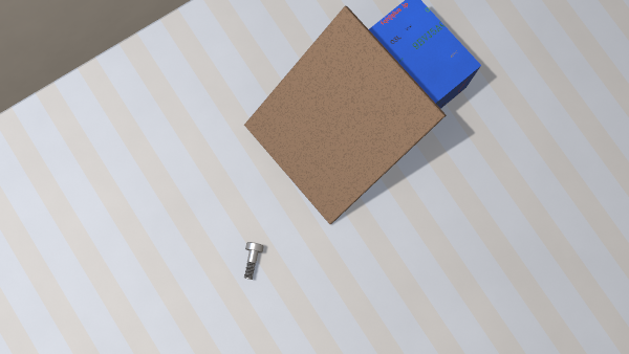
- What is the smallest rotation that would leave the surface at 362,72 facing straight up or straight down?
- 36 degrees
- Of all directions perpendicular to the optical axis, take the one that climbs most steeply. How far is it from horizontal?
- 14 degrees
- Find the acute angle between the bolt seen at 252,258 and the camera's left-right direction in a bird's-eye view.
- 79 degrees
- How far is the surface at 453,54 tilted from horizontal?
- 0 degrees
